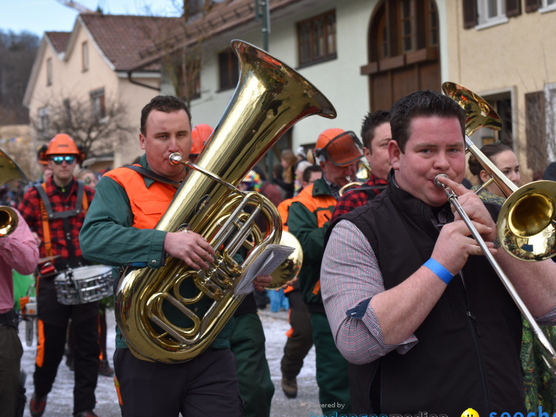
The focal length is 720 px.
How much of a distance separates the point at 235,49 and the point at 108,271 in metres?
2.94

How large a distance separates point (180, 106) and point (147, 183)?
43 cm

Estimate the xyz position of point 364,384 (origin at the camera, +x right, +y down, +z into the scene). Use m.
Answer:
(0.28, 0.57, 2.33)

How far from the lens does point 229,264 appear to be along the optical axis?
10.7 ft

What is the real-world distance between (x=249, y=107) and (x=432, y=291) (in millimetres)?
1598

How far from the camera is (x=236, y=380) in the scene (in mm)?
3422

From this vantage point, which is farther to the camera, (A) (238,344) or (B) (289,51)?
(B) (289,51)

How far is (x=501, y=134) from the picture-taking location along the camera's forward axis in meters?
13.6

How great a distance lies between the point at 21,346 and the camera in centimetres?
450

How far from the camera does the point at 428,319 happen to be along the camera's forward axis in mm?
2235

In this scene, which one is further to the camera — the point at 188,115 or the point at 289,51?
the point at 289,51

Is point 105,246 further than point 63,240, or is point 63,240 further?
point 63,240

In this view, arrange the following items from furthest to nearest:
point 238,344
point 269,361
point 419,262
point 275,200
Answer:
point 275,200 → point 269,361 → point 238,344 → point 419,262

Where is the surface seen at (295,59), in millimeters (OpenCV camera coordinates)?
(477, -4002, 19230)

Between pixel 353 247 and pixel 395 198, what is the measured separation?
0.76ft

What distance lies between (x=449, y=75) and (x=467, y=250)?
44.4 ft

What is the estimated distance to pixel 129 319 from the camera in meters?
3.14

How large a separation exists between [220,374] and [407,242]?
56.1 inches

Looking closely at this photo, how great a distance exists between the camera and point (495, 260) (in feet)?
7.26

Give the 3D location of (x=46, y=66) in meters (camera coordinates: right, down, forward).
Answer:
(-12.48, -7.65, 38.28)

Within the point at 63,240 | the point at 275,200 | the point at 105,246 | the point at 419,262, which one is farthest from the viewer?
the point at 275,200

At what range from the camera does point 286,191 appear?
1147cm

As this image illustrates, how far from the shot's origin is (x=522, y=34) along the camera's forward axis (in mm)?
13429
